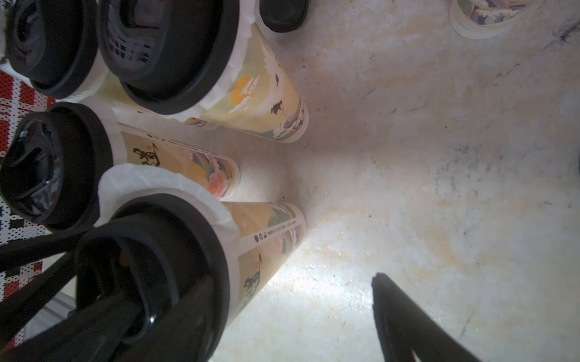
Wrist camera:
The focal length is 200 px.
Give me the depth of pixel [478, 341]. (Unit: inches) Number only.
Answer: 7.7
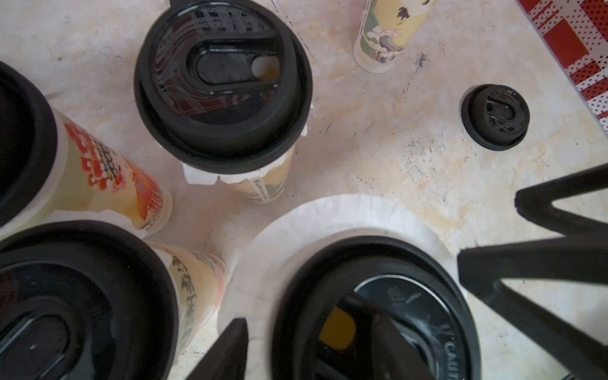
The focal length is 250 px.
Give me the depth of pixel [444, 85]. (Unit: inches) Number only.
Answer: 13.6
